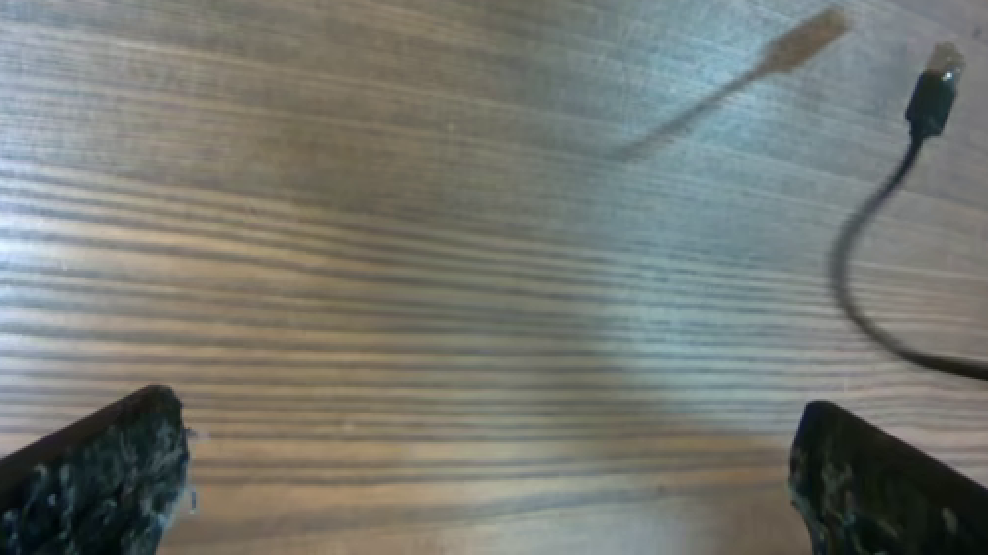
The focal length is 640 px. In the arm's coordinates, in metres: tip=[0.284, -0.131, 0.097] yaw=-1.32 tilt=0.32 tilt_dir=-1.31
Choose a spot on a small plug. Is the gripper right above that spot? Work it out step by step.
Small plug: pixel (933, 99)
Spot straight below the gripper: (375, 157)
Error right in the picture ≈ 0.222 m
Error up in the picture ≈ 0.000 m
Picture right, in the arm's axes = (cos(yaw), sin(yaw)) = (cos(-1.32), sin(-1.32)) = (0.248, -0.969)
Picture up, in the arm's axes = (-sin(yaw), cos(yaw)) = (0.969, 0.248)
Move = error right * picture right + error up * picture up = 0.222 * (0.248, -0.969) + 0.000 * (0.969, 0.248) = (0.055, -0.215) m
New position = tip + move = (0.284, -0.131) + (0.055, -0.215) = (0.339, -0.346) m
Distance to move = sqrt(0.055^2 + (-0.215)^2) = 0.222 m
Lined up (within 0.02 m)? 0.222 >= 0.02, so no
